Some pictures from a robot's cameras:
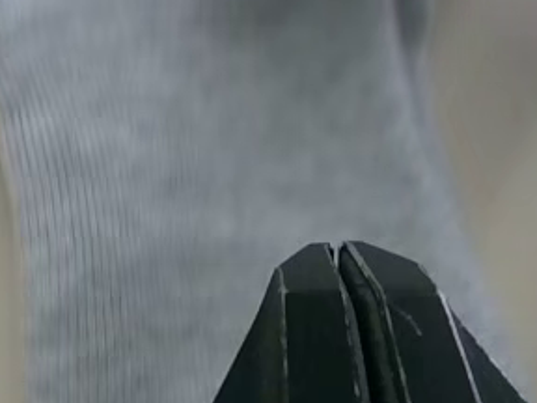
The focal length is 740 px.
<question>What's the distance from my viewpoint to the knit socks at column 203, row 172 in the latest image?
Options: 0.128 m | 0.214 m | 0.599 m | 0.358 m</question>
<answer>0.128 m</answer>
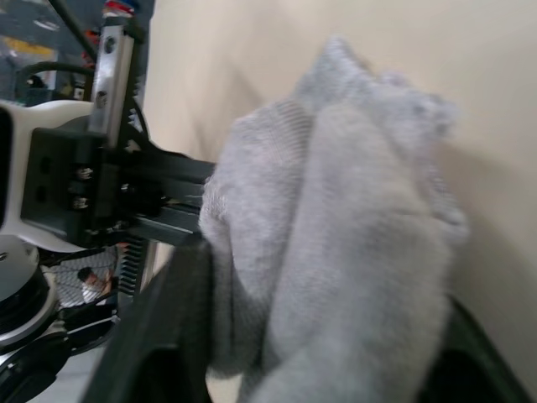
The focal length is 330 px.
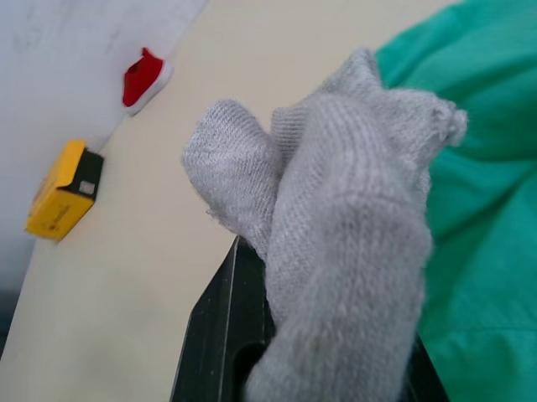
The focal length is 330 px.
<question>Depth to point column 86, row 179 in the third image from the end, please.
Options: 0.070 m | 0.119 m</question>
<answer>0.119 m</answer>
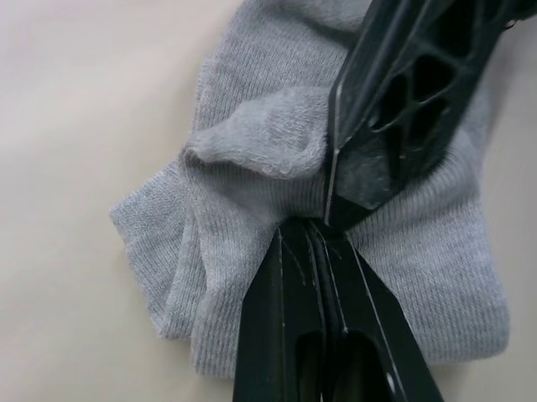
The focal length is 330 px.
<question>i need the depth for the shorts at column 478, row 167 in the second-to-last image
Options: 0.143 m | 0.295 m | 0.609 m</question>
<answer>0.143 m</answer>
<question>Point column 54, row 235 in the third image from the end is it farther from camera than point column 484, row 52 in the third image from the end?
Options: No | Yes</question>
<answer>Yes</answer>
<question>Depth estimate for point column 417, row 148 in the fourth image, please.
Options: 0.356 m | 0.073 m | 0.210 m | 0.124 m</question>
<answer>0.073 m</answer>
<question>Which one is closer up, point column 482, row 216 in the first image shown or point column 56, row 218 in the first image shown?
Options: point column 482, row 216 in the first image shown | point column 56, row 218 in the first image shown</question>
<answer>point column 56, row 218 in the first image shown</answer>
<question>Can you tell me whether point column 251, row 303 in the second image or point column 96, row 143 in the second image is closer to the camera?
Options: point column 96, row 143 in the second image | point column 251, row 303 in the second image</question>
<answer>point column 251, row 303 in the second image</answer>
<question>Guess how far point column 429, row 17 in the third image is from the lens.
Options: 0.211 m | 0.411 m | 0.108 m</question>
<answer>0.211 m</answer>
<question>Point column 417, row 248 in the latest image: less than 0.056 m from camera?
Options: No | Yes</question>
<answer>No</answer>
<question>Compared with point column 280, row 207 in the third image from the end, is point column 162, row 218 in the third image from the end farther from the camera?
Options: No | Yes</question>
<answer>Yes</answer>
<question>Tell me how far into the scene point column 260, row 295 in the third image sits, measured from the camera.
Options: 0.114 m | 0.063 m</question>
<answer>0.063 m</answer>
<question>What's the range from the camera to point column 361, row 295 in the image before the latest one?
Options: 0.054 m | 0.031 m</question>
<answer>0.054 m</answer>
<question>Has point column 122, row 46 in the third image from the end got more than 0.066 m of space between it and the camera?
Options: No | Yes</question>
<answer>Yes</answer>
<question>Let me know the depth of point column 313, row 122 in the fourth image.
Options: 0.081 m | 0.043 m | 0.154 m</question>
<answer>0.081 m</answer>
